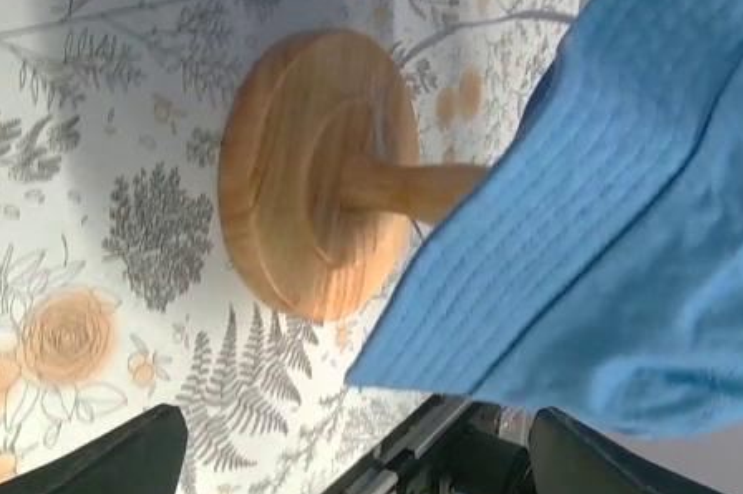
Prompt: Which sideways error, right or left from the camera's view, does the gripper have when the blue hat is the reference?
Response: left

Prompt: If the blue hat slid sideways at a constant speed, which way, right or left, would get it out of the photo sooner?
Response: right

